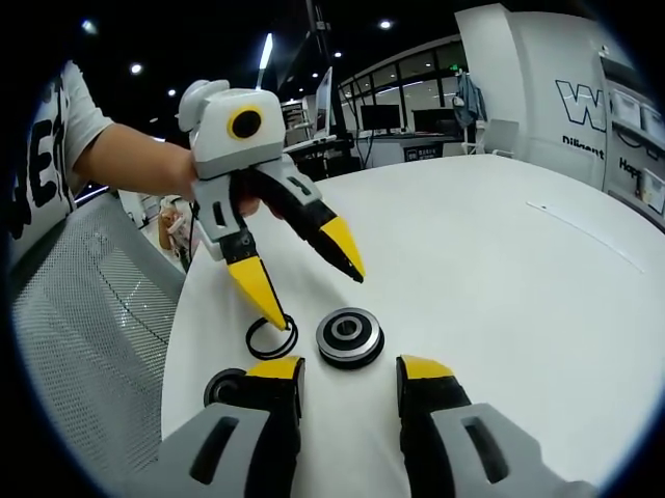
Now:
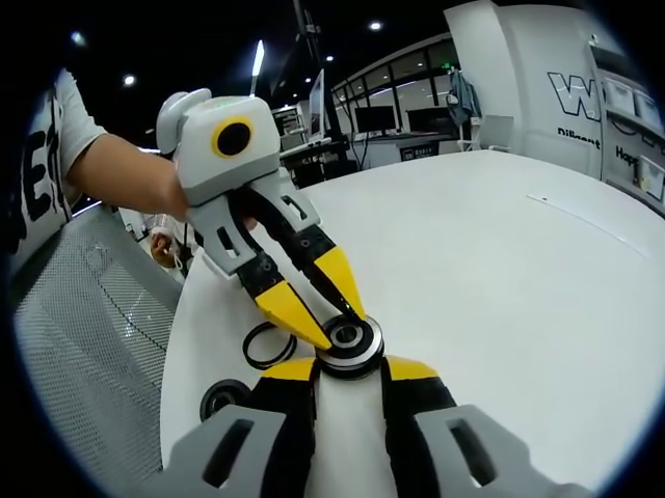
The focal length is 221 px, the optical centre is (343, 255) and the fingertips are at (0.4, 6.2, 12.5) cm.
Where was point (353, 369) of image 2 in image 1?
[352, 360]
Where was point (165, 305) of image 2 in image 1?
[165, 292]
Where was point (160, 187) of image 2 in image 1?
[171, 169]
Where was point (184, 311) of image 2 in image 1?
[188, 299]
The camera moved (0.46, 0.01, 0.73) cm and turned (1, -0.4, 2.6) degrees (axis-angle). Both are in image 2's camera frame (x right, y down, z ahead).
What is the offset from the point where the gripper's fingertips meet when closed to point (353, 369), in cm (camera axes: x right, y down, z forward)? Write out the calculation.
Match in image 1: (352, 360)
Lens distortion: small
Without the rotation = (352, 360) rotated by (-1, 0.4, -2.6) degrees = (359, 364)
Disparity in x = 359 - 353 = 6 px, too small to triangulate
Depth ≈ 11.1 cm
Right of the camera ≈ 0.6 cm
Down from the camera ≈ 6.4 cm
Offset = (right, down, depth) - fingertips = (0.6, 6.4, 11.1) - (0.4, 6.2, 12.5) = (0.2, 0.2, -1.4) cm
Would the fingertips close on that exact spot? yes
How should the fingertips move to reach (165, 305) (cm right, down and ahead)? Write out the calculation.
Match in image 1: (165, 292)
Lens distortion: too large to triangulate
Depth ≈ 21.5 cm
Right of the camera ≈ -23.4 cm
Down from the camera ≈ 6.6 cm
Offset = (right, down, depth) - fingertips = (-23.4, 6.6, 21.5) - (0.4, 6.2, 12.5) = (-23.8, 0.4, 9.0) cm
Would the fingertips close on that exact spot? no
